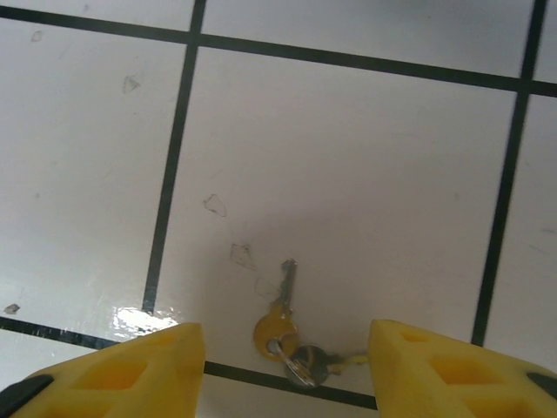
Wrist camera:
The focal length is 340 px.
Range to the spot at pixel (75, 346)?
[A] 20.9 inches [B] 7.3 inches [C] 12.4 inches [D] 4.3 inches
D

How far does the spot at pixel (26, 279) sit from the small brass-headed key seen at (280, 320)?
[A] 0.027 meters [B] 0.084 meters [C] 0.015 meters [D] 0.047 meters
B

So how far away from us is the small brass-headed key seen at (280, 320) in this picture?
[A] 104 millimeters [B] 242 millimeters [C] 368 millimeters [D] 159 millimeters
A

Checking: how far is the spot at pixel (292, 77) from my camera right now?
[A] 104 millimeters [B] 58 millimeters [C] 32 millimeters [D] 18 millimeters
A

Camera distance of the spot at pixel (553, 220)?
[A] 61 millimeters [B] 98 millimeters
B

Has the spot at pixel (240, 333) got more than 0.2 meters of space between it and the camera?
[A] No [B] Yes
A

